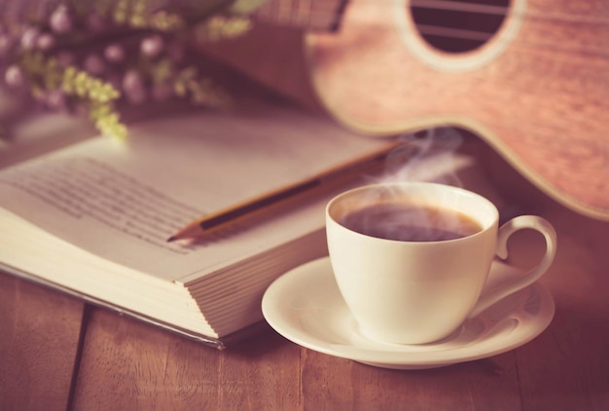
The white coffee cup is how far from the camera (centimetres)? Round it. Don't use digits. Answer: fifty-one centimetres
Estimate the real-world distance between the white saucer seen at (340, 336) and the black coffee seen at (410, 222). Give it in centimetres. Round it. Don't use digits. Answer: seven centimetres
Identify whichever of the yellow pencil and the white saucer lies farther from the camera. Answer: the yellow pencil
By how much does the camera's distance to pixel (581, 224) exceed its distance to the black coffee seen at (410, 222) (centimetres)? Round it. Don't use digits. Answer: fifteen centimetres
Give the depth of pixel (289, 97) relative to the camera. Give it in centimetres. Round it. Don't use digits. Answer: eighty-three centimetres
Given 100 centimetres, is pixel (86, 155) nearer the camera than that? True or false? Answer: true
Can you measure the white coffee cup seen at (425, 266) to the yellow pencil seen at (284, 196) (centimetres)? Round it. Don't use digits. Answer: fifteen centimetres
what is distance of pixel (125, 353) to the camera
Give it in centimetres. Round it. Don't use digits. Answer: fifty-six centimetres
